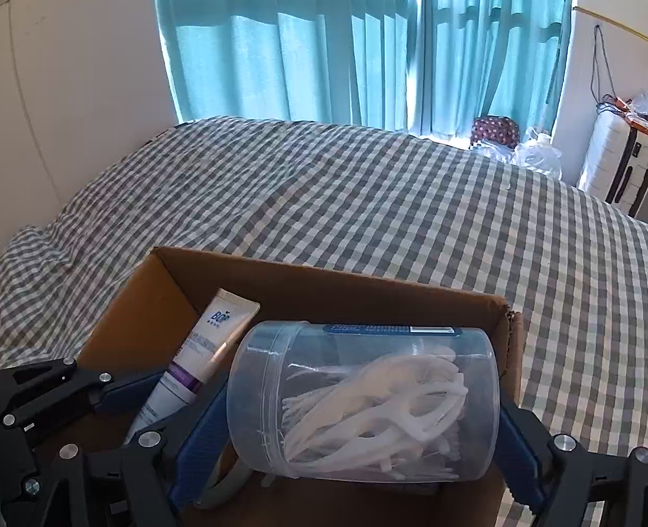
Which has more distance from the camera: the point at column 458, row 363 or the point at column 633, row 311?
Farther: the point at column 633, row 311
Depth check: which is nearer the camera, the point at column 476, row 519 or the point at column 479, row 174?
Going with the point at column 476, row 519.
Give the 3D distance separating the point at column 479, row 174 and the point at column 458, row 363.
30.7 cm
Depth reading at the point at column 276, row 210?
Roughly 34.3 cm from the viewpoint.
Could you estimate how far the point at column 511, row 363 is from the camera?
Roughly 10.5 cm from the viewpoint.
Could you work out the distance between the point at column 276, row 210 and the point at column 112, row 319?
They're about 21.4 cm apart.
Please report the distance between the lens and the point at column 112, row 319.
The depth is 16.6 cm.
